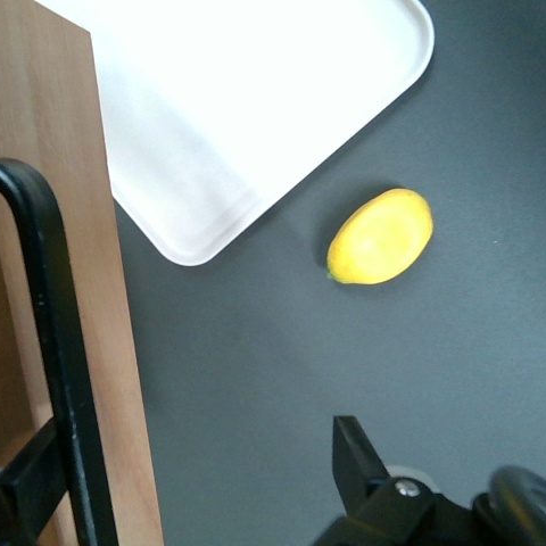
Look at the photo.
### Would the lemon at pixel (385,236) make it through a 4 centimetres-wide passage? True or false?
false

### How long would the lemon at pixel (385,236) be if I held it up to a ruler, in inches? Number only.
3.2

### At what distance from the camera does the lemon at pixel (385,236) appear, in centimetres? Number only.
30.8

